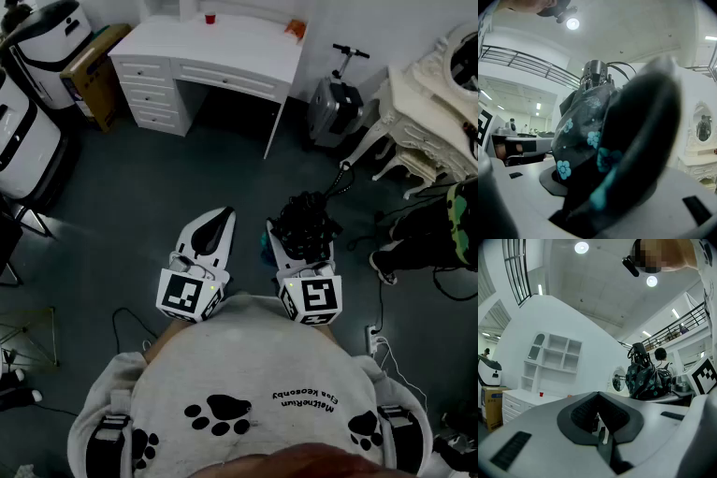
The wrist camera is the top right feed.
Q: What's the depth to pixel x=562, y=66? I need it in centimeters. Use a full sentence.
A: The depth of pixel x=562, y=66 is 267.2 centimeters.
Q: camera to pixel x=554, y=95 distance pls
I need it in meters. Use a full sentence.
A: The z-distance from the camera to pixel x=554, y=95 is 2.368 meters.
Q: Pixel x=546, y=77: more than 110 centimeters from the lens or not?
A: Yep
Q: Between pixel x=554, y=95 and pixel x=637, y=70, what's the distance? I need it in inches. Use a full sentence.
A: The straight-line distance between pixel x=554, y=95 and pixel x=637, y=70 is 111.5 inches.
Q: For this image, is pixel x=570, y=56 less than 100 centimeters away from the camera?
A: Nope
